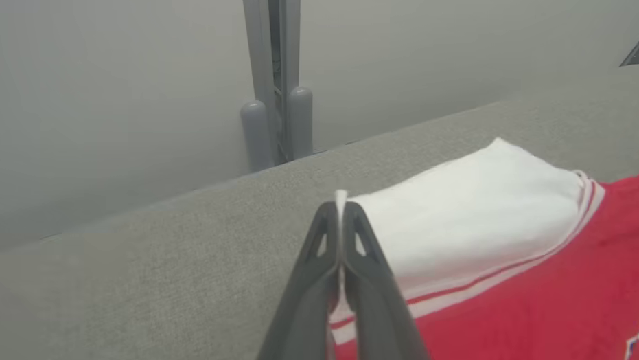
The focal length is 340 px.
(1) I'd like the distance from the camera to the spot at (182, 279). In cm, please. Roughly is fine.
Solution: Approximately 21 cm
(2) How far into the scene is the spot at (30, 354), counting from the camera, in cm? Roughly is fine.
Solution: Approximately 17 cm
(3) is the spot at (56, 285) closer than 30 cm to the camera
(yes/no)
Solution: Yes
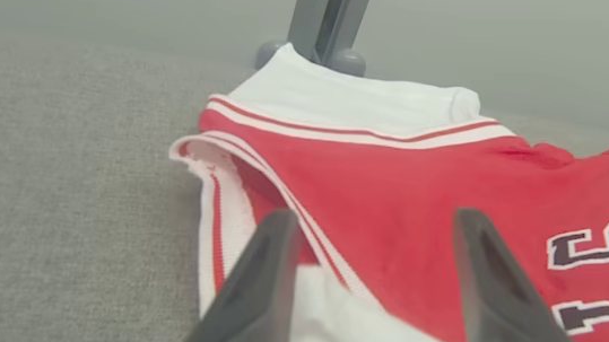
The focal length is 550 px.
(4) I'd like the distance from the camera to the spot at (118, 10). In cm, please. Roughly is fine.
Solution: Approximately 54 cm
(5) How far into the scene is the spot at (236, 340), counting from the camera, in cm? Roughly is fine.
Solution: Approximately 8 cm
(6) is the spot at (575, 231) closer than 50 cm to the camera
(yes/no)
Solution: Yes
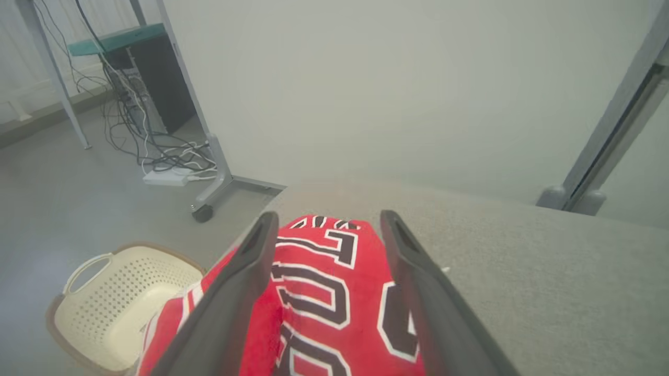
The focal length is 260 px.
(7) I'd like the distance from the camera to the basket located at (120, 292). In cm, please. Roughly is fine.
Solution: Approximately 62 cm
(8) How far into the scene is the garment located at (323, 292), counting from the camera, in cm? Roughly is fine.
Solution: Approximately 13 cm
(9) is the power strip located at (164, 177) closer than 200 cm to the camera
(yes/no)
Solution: Yes
